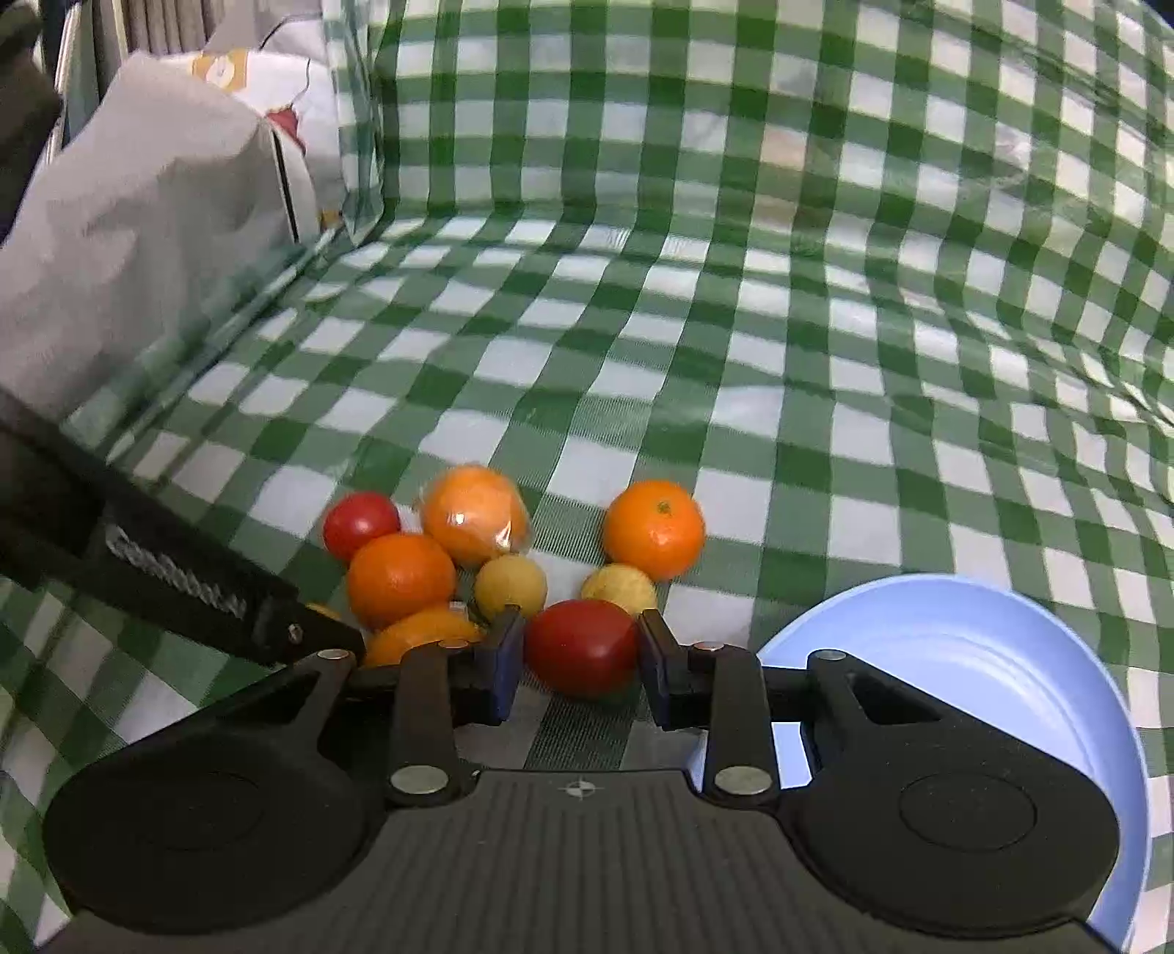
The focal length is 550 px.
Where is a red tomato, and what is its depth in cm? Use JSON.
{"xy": [580, 643], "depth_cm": 13.3}
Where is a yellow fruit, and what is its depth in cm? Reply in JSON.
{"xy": [511, 577], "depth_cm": 18.0}
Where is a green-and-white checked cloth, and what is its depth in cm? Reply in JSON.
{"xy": [841, 269], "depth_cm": 35.3}
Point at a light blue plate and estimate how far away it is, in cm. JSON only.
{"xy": [980, 647], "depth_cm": 16.1}
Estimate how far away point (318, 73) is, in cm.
33.0
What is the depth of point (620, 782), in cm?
5.5
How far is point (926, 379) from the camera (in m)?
0.279
